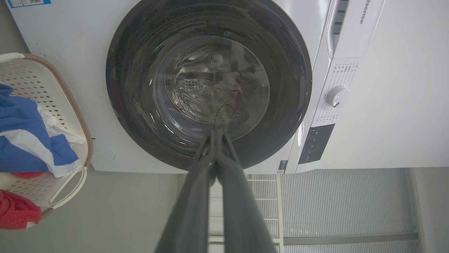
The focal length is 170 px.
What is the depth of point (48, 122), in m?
0.404
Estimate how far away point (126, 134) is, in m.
0.535
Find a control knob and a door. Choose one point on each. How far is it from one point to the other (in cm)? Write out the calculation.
Control knob: at (336, 96), depth ≈ 44.6 cm
Door: at (133, 105), depth ≈ 44.0 cm
Difference across the image ≈ 52.9 cm
Depth difference = 44.6 - 44.0 = 0.6 cm
Distance = √(difference across the image² + depth difference²) = √(52.9² + 0.6²) = 52.9 cm
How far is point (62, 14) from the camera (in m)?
0.360
